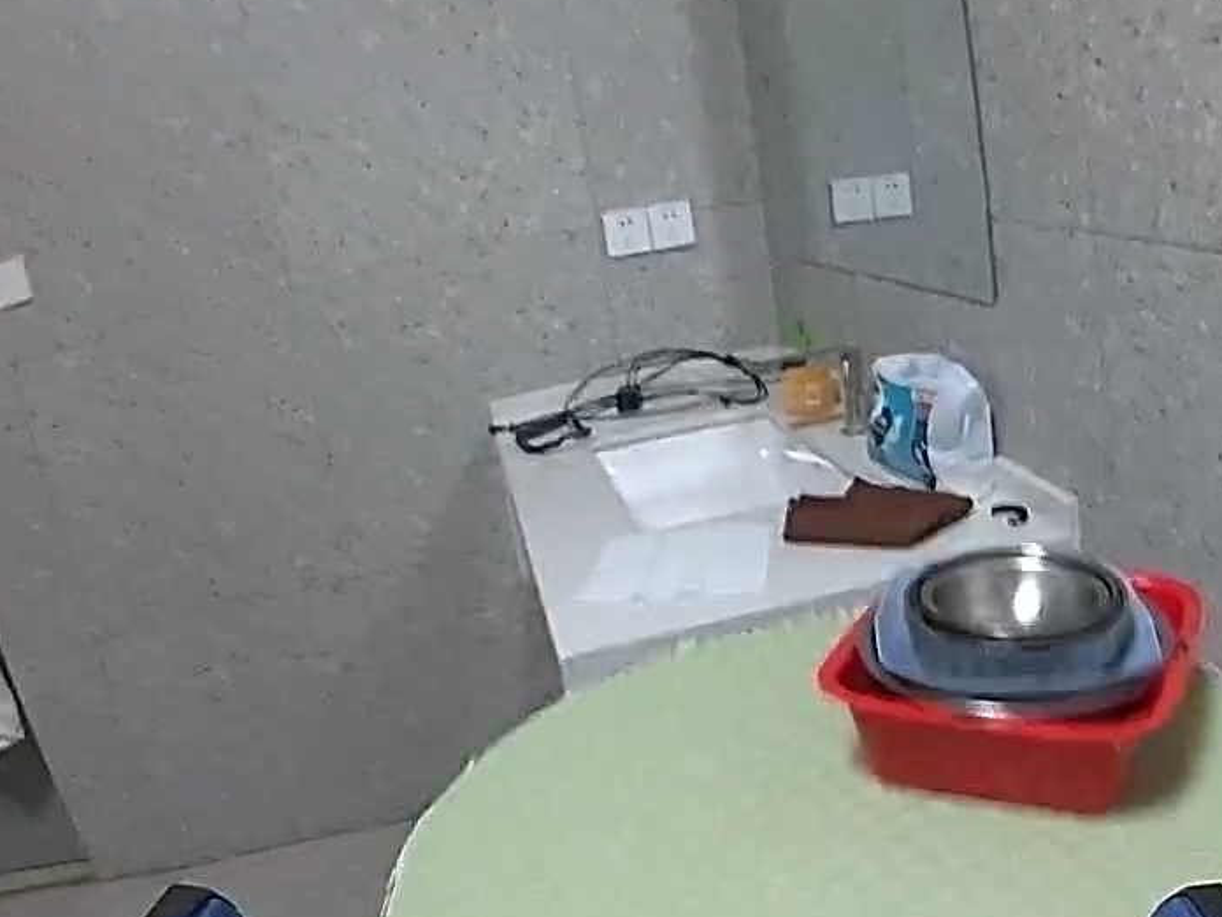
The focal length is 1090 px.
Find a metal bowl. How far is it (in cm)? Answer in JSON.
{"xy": [1020, 594], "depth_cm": 68.4}
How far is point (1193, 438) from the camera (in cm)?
95.6
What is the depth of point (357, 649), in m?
2.205
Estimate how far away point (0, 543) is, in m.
1.932
